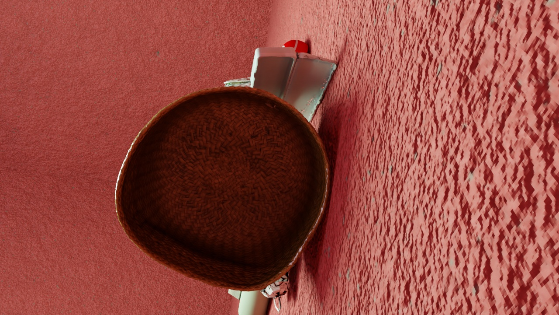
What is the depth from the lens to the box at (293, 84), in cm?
71.2
